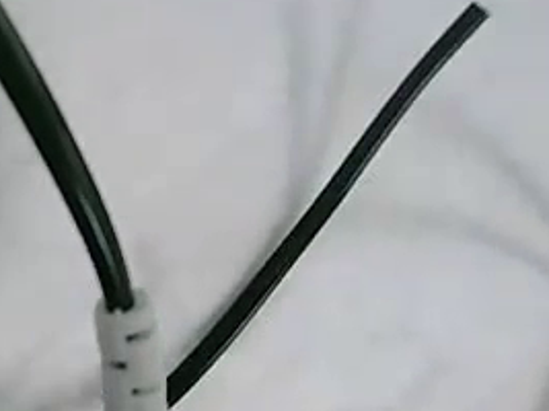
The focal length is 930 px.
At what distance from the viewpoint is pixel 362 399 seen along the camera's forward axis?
0.227 meters

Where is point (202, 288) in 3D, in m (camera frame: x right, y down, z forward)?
(-0.016, 0.019, 0.206)

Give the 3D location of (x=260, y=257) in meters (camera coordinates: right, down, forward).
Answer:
(-0.003, 0.012, 0.213)

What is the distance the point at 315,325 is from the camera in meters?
0.221

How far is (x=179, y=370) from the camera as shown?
0.661ft

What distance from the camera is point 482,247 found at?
0.822ft

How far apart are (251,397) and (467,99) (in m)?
0.097

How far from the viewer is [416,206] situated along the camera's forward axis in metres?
0.239

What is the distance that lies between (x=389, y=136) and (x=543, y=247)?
59 millimetres

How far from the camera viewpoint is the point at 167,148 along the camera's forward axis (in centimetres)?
20.4

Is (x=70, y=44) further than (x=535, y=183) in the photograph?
No

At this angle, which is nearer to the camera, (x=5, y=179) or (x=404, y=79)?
(x=5, y=179)

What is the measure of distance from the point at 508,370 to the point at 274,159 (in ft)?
0.295

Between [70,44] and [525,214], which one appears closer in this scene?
[70,44]

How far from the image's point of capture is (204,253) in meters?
0.207

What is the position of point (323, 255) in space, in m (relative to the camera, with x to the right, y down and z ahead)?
(0.012, 0.012, 0.223)

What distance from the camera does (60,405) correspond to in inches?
7.37

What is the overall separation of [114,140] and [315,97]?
53 millimetres

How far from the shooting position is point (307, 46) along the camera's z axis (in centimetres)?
22.5
